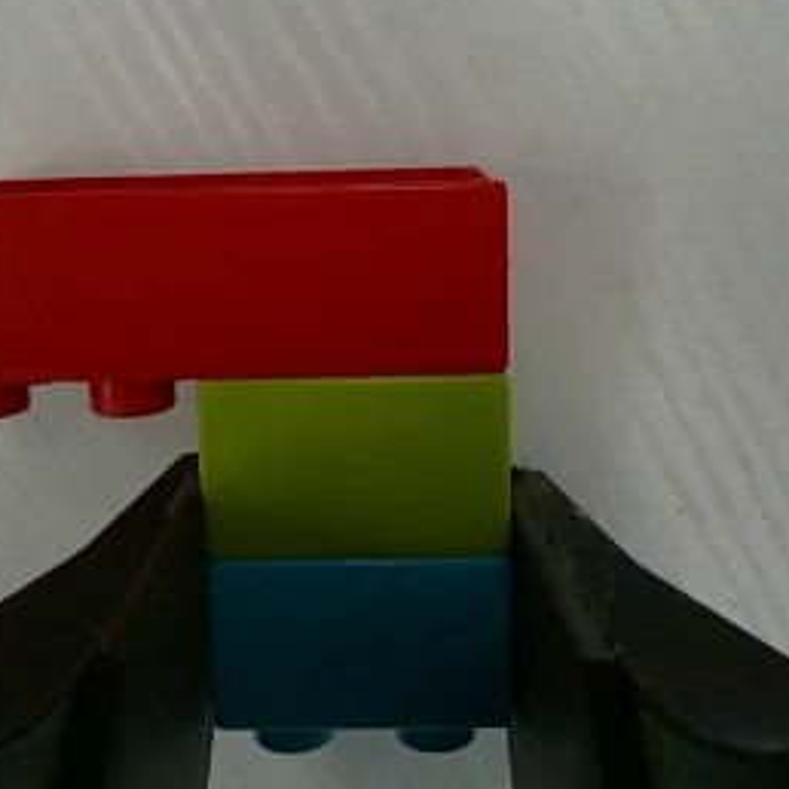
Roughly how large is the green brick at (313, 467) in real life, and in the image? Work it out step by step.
Actual size: about 3.1 cm
Endpoints: (203, 467), (509, 467)
Apparent size = 509 - 203 = 306 px
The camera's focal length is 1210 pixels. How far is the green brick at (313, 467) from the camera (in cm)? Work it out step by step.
Depth = focal length * actual size / apparent size = 1210 * 3.1 / 306 = 12.3 cm
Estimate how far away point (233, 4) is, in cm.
14.7
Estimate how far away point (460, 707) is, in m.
0.13
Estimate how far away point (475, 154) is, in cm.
14.7
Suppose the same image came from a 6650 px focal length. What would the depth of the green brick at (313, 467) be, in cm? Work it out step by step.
Depth = focal length * actual size / apparent size = 6650 * 3.1 / 306 = 67.4 cm
